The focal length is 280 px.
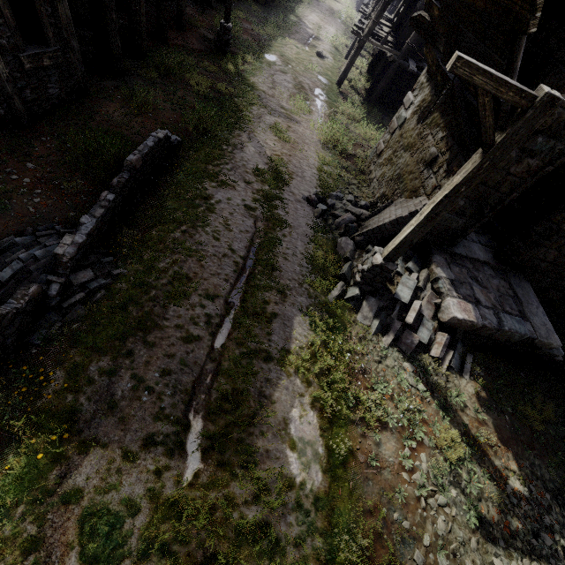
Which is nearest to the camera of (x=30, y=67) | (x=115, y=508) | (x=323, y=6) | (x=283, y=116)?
(x=115, y=508)

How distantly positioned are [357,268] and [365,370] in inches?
95.8

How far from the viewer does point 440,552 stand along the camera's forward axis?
13.9 feet

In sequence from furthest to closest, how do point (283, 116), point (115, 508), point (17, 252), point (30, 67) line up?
point (283, 116)
point (30, 67)
point (17, 252)
point (115, 508)

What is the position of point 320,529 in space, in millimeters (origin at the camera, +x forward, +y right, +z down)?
(3891, 517, 3398)

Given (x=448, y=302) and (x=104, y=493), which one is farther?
(x=448, y=302)

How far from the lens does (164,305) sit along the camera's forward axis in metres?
5.08

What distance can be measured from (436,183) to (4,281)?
369 inches

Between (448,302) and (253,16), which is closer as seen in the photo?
(448,302)

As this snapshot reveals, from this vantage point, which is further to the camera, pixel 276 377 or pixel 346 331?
pixel 346 331

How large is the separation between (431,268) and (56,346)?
8151 mm

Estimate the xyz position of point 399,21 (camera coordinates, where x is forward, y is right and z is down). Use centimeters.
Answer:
(1992, 825, -1840)

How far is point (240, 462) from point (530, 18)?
24.7 ft

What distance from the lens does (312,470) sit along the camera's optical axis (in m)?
4.29

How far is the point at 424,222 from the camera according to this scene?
214 inches

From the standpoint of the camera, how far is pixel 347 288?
23.4 ft

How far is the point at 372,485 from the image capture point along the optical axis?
453cm

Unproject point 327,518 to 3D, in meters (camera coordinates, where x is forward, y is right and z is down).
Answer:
(4.00, 0.64, 3.35)

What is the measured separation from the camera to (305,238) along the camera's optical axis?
7.64 m

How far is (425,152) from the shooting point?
8.33 m

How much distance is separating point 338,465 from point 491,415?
4.19 m

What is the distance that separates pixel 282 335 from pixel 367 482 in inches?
108

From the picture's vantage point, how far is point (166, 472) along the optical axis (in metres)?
3.67
